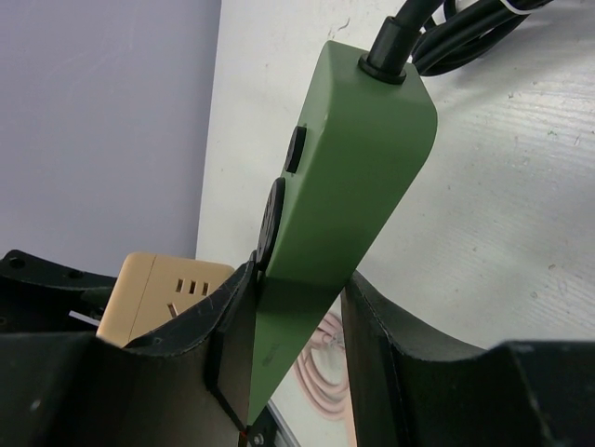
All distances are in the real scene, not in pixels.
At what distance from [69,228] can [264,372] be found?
56.2 centimetres

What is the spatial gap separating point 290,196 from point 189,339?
0.168 ft

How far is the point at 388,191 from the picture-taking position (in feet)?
0.32

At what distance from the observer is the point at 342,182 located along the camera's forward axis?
3.81 inches

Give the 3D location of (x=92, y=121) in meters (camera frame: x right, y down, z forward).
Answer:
(-0.324, -0.164, 0.551)

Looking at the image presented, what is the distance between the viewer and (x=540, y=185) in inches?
7.71

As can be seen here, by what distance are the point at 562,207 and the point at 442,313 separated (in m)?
0.10

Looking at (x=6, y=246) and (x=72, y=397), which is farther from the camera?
(x=6, y=246)

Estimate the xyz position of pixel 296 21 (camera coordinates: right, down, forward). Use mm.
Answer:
(-9, -218, 382)

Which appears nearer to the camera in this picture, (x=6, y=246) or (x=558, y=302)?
(x=558, y=302)

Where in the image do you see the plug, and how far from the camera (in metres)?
[163,289], 0.176 metres

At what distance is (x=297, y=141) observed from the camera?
10.3 cm

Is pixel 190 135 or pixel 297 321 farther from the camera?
pixel 190 135

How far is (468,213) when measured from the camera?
23.2cm

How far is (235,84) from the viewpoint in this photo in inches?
20.16

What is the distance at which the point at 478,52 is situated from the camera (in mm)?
202

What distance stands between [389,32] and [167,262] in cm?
14.7

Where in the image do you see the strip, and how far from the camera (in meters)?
(353, 158), 0.091 meters

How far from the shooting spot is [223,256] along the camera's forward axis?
573 millimetres
